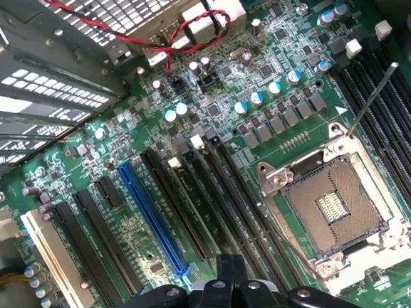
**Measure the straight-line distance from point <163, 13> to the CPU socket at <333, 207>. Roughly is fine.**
About 171mm

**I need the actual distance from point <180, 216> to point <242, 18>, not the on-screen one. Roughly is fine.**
About 138mm

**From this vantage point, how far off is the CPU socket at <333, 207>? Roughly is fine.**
About 196mm

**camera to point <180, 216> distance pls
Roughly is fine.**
About 200mm

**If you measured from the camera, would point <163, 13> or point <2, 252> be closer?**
Point <163, 13>

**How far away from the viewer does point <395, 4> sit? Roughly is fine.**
About 172mm

